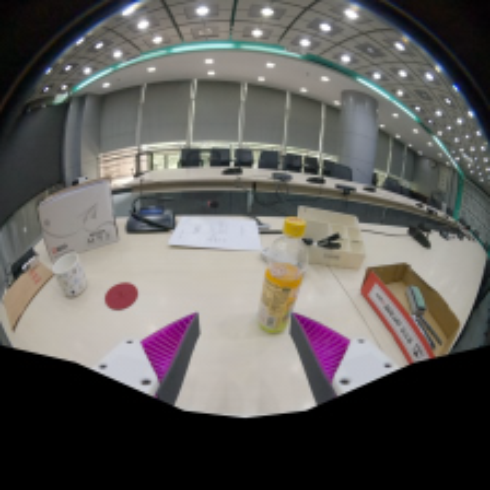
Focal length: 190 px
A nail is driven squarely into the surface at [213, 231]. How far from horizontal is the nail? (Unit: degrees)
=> 87 degrees
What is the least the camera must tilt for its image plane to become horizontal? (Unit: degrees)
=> 61 degrees
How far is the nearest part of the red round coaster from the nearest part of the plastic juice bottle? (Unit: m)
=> 0.265 m
